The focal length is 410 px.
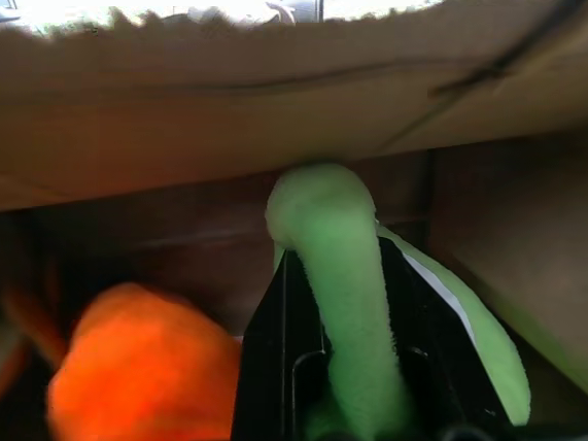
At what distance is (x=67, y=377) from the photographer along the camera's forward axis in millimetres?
119

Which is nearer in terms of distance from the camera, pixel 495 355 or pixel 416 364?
pixel 416 364

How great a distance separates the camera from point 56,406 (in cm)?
11.8

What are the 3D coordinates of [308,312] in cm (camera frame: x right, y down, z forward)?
(0.2, 1.5, 6.8)

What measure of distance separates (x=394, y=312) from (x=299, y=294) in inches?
0.66

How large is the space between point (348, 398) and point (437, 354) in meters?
0.015

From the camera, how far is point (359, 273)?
2.66 inches

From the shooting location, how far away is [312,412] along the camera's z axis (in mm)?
59

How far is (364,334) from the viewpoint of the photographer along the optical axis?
0.064 metres

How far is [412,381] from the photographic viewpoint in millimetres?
63

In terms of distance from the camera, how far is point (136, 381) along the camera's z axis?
120 millimetres

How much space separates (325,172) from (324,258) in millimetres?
20

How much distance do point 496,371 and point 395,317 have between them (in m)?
0.033

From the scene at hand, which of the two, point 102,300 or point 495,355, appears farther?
point 102,300

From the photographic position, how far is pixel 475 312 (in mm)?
96

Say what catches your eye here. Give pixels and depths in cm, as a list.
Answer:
- rounded orange plush toy [136, 381]: 12.0 cm
- fuzzy green plush toy [343, 303]: 6.6 cm

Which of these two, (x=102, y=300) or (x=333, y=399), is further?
(x=102, y=300)

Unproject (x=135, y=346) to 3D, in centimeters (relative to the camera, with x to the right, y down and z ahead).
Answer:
(-5.0, 4.0, 12.7)
